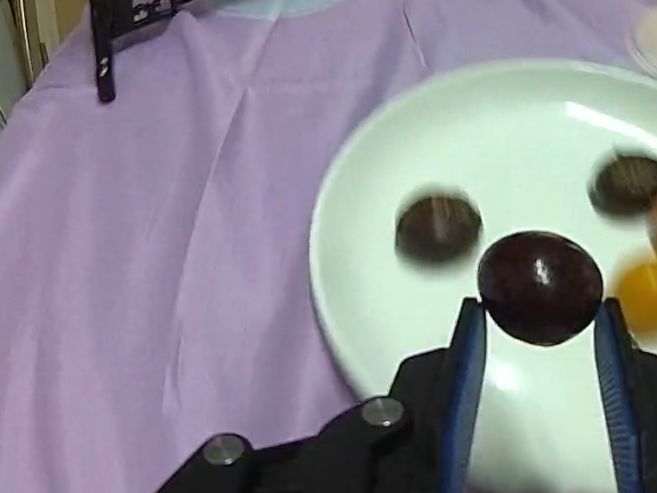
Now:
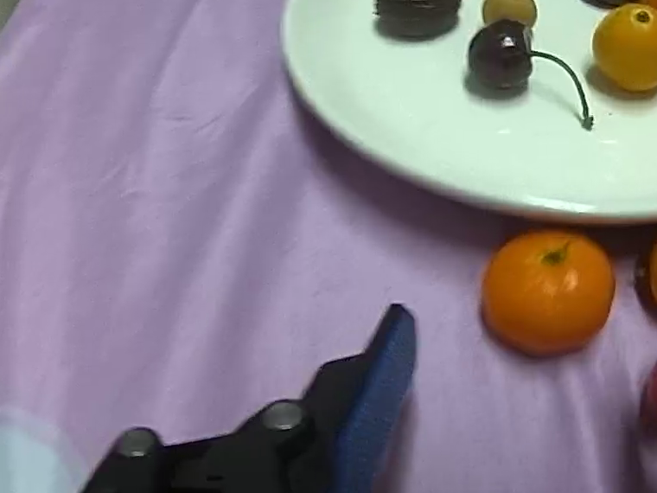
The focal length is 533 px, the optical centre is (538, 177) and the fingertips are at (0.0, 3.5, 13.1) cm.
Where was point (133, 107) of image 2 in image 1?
[153, 313]
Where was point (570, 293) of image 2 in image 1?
out of view
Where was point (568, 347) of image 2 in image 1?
out of view
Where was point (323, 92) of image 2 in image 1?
[353, 345]
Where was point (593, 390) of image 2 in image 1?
out of view
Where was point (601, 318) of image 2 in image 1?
out of view
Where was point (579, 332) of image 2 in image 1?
out of view
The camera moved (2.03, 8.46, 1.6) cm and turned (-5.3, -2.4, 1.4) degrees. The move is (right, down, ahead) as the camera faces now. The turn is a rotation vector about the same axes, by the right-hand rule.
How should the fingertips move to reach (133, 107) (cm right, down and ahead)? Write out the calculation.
Same point in image 1: (153, 313)
Lens distortion: too large to triangulate
Depth by eye ≈ 20.7 cm
Right of the camera ≈ -20.1 cm
Down from the camera ≈ -3.5 cm
Offset = (right, down, depth) - fingertips = (-20.1, -3.5, 20.7) - (0.0, 3.5, 13.1) = (-20.1, -7.0, 7.6) cm
If I closed now, would that point be between the fingertips? no
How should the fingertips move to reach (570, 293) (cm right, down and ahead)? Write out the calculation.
Same point in image 1: out of view, so can't triangulate
Depth by eye ≈ 14.4 cm
Right of the camera = (x - centre x) · depth / focal length = (570 - 538) · 14.4 / 533 = 0.9 cm
Down from the camera = (y - centre y) · depth / focal length = (293 - 177) · 14.4 / 533 = 3.1 cm
Offset = (right, down, depth) - fingertips = (0.9, 3.1, 14.4) - (0.0, 3.5, 13.1) = (0.9, -0.4, 1.3) cm
If I closed now, would that point be between the fingertips? maybe
